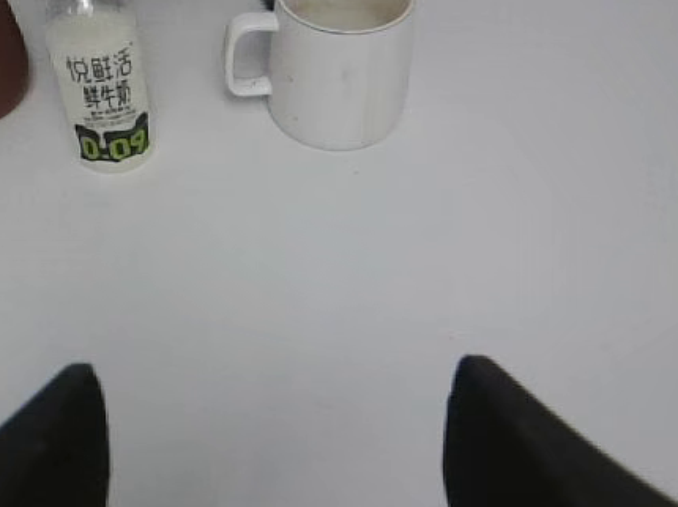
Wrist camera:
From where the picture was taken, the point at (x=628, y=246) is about 444 mm away.
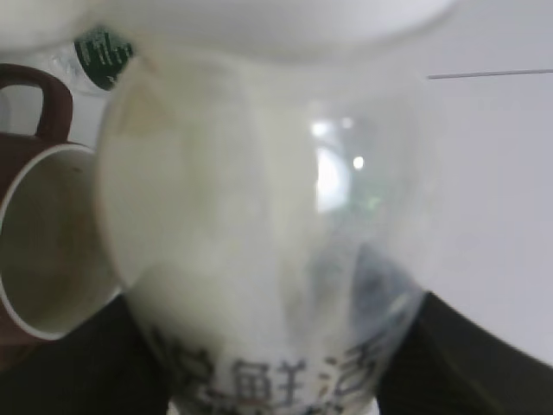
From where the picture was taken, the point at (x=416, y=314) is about 83 mm away.
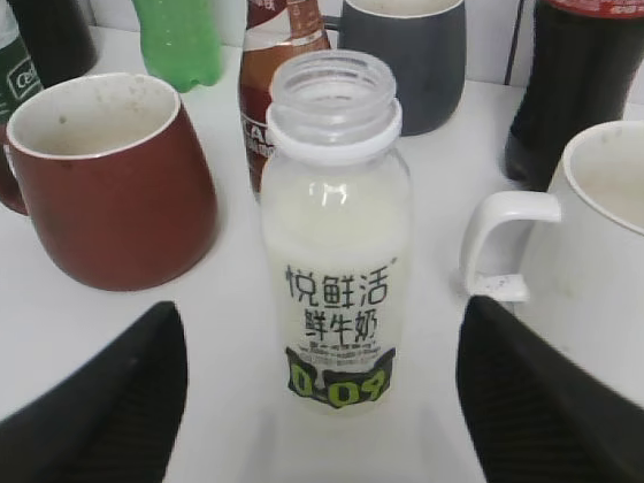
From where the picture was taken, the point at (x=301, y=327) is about 196 mm away.
